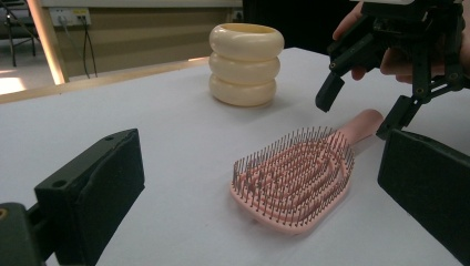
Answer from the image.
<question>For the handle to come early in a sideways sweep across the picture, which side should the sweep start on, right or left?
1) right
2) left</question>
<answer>1</answer>
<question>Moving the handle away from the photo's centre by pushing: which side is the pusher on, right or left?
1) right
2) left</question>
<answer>2</answer>
